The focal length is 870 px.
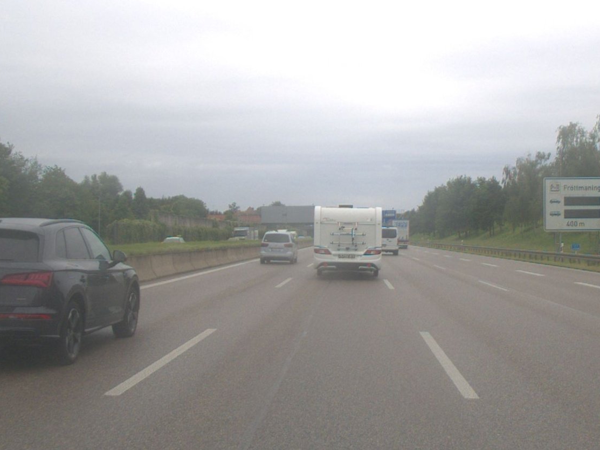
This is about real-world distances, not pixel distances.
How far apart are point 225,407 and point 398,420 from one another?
1.57 metres

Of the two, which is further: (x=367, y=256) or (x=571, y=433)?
(x=367, y=256)

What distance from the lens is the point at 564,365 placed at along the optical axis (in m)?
10.4

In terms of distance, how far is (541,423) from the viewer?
7138 millimetres

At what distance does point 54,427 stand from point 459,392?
3.83 metres

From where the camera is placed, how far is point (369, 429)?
695 centimetres

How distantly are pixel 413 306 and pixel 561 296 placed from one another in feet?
20.2

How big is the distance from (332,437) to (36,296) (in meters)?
3.91

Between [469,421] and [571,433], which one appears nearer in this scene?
[571,433]

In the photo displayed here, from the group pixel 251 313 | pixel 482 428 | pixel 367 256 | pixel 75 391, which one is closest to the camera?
pixel 482 428

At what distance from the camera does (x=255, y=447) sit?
21.0ft

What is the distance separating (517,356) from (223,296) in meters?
11.9

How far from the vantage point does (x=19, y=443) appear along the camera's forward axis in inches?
257

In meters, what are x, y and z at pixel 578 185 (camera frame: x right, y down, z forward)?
(19.60, -2.64, 60.14)

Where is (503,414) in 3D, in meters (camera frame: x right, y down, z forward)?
(1.79, 1.59, 7.55)

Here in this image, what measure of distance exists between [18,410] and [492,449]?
408cm

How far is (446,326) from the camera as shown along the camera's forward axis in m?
15.1

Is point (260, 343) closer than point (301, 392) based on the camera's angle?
No

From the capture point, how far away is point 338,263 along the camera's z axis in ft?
98.2

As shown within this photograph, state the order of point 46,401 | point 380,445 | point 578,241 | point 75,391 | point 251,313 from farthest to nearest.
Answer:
point 578,241, point 251,313, point 75,391, point 46,401, point 380,445

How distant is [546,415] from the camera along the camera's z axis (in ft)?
24.4

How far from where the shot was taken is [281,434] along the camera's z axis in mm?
6778

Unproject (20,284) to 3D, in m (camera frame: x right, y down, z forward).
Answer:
(-2.74, 0.56, 8.80)
